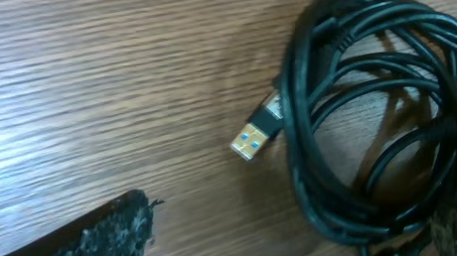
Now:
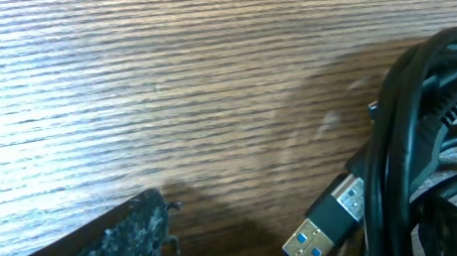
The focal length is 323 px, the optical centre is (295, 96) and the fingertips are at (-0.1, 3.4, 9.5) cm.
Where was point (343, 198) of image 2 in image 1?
[270, 105]
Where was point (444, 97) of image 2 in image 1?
[340, 32]
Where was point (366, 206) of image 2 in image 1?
[282, 105]
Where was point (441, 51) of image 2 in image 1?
out of view
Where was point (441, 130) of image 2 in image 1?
[336, 54]
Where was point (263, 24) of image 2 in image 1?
out of view
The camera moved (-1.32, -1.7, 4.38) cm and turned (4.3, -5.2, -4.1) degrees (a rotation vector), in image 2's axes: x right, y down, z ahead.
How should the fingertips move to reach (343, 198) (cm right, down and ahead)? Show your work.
Match in image 1: (270, 105)
Lens distortion: small
With the camera's turn undone = (270, 105) rotated by (-4.3, 5.2, 4.1) degrees = (298, 129)
Parallax in y = 129 − 198 = -69 px
Pixels from centre = 129 − 96 = 33 px
Depth = (focal length × move down − pixels from centre × move ahead) ÷ parallax = (323 × (-1.7) − 33 × 4.38) ÷ (-69) = (-549.1 − 144.54) ÷ (-69) = -693.64 ÷ (-69) = 10.1 cm
Right of the camera = (x − centre x) × depth ÷ focal length = (343 − 295) × 10.1 ÷ 323 = 1.5 cm
Down from the camera = (y − centre y) × depth ÷ focal length = (198 − 96) × 10.1 ÷ 323 = 3.2 cm
From the fingertips = (right, down, depth) − fingertips = (1.5, 3.2, 10.1) − (-0.1, 3.4, 9.5) = (1.6, -0.2, 0.6) cm
Between the fingers? maybe
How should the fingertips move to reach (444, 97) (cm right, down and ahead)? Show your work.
Match in image 1: (340, 32)
Lens distortion: small
With the camera's turn undone = (340, 32) rotated by (-4.3, 5.2, 4.1) degrees = (373, 60)
Parallax in x = 373 − 444 = -71 px
Pixels from centre = 373 − 295 = 78 px
Depth = (focal length × move right − pixels from centre × move ahead) ÷ parallax = (323 × (-1.32) − 78 × 4.38) ÷ (-71) = (-426.36 − 341.64) ÷ (-71) = -768 ÷ (-71) = 10.8 cm
Right of the camera = (x − centre x) × depth ÷ focal length = (444 − 295) × 10.8 ÷ 323 = 5.0 cm
Down from the camera = (y − centre y) × depth ÷ focal length = (97 − 96) × 10.8 ÷ 323 = 0.0 cm
From the fingertips = (right, down, depth) − fingertips = (5.0, 0.0, 10.8) − (-0.1, 3.4, 9.5) = (5.1, -3.4, 1.3) cm
Between the fingers? no
